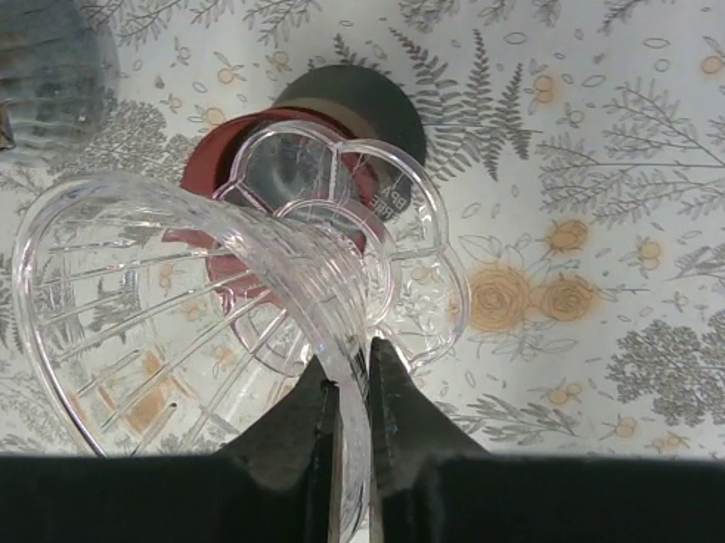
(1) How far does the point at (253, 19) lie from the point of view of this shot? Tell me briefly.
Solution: 31.0 cm.
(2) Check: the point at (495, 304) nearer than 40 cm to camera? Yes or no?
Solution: yes
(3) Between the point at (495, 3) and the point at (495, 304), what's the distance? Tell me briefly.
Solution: It's about 16.5 cm.
